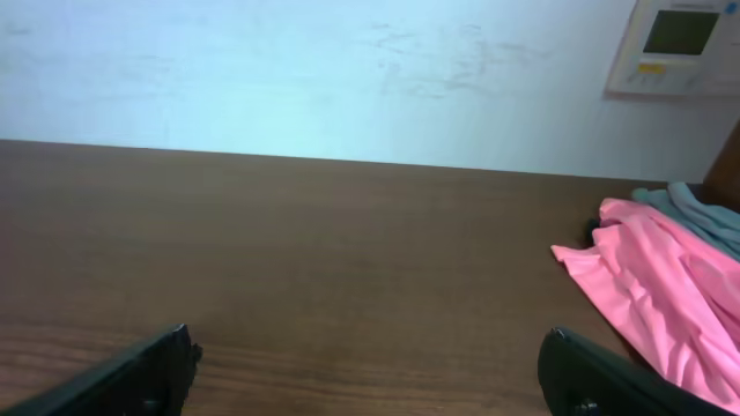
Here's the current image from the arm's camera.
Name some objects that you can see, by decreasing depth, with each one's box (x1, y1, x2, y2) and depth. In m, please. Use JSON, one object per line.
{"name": "white wall control panel", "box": [607, 0, 740, 95], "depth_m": 0.516}
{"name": "teal cloth", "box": [632, 183, 740, 261], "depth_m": 0.406}
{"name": "pink cloth", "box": [552, 199, 740, 414], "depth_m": 0.316}

